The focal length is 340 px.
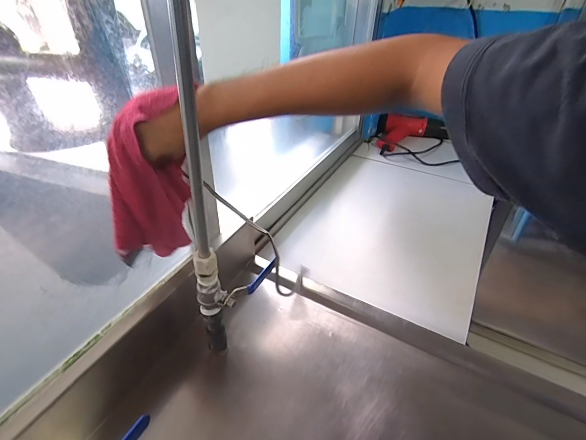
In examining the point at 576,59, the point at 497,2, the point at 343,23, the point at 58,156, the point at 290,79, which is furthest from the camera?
the point at 58,156

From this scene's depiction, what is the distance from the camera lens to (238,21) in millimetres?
561

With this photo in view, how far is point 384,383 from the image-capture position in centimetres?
49.3

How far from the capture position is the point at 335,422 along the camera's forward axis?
0.446 meters

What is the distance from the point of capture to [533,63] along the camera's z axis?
0.236 metres

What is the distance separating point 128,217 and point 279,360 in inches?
11.82

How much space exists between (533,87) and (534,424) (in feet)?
1.462

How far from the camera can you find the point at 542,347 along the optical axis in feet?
4.706

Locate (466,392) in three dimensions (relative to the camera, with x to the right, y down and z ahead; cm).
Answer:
(23.9, 23.8, 48.7)

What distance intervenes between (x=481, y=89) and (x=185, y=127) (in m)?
0.233

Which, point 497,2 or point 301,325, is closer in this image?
point 301,325

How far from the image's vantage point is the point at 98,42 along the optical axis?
35.6cm

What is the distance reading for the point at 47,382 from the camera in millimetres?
437

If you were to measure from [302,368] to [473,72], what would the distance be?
42.1cm

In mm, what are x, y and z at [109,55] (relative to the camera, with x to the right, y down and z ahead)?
(-211, -187, 371)

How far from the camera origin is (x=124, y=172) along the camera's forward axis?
15.62 inches

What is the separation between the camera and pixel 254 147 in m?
1.271

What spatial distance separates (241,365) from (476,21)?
114.9 cm

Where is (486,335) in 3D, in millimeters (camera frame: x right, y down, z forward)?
(820, 489, 1495)

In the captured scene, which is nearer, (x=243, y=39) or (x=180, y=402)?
(x=180, y=402)

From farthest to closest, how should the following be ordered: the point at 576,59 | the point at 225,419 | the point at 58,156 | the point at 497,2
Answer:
1. the point at 58,156
2. the point at 497,2
3. the point at 225,419
4. the point at 576,59

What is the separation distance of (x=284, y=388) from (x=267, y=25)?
588 millimetres

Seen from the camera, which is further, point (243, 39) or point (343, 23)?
point (343, 23)
